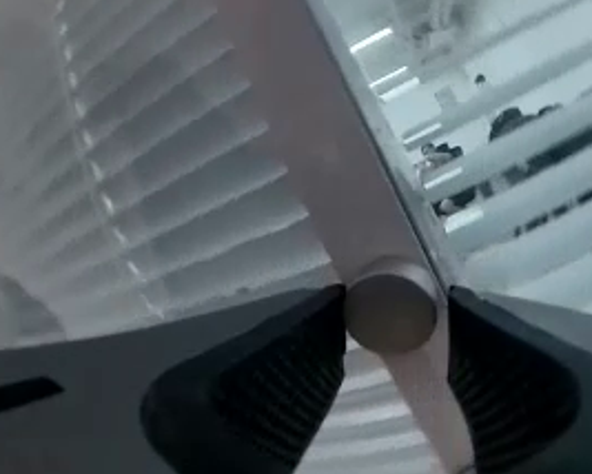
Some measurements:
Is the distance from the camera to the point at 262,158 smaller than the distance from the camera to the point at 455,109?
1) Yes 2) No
2)
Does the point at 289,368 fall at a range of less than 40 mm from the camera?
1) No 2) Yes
1)
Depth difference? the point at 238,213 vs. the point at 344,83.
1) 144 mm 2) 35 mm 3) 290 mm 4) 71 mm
4)
